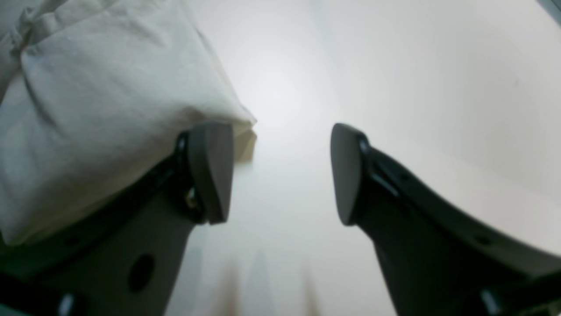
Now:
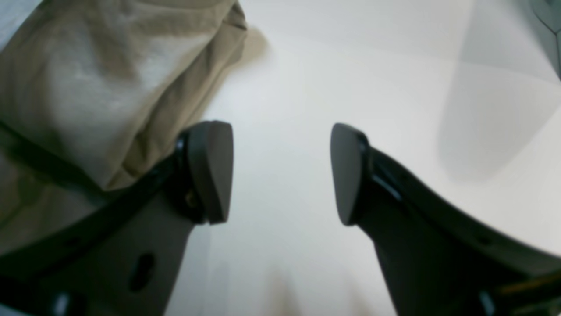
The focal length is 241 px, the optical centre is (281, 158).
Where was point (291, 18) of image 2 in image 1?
[440, 127]
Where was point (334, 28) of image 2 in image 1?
[487, 150]
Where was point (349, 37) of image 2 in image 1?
[503, 166]
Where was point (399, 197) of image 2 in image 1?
on the gripper
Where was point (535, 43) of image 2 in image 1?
out of view
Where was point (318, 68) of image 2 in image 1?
[461, 196]
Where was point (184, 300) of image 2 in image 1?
out of view
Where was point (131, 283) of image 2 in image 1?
on the gripper
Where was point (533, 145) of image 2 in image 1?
out of view
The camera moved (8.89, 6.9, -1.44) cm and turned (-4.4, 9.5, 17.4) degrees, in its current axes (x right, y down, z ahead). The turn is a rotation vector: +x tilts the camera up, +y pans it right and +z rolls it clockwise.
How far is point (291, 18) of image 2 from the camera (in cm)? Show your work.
In image 1: (440, 127)
Lens distortion: small
Corrected for the turn = (440, 127) rotated by (4.4, -9.5, -17.4) degrees = (373, 74)
Disparity in x = 373 − 291 = 82 px
Pixels from centre = 373 − 281 = 92 px
Depth = (focal length × move right − pixels from centre × move ahead) ÷ disparity = (241 × 8.89 − 92 × (-1.44)) ÷ 82 = (2142.49 − (-132.48)) ÷ 82 = 2274.97 ÷ 82 = 27.7 cm
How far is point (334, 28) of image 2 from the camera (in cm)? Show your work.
In image 1: (487, 150)
Lens distortion: small
Corrected for the turn = (487, 150) rotated by (4.4, -9.5, -17.4) degrees = (416, 84)
Disparity in x = 416 − 334 = 82 px
Pixels from centre = 416 − 281 = 135 px
Depth = (focal length × move right − pixels from centre × move ahead) ÷ disparity = (241 × 8.89 − 135 × (-1.44)) ÷ 82 = (2142.49 − (-194.4)) ÷ 82 = 2336.89 ÷ 82 = 28.5 cm
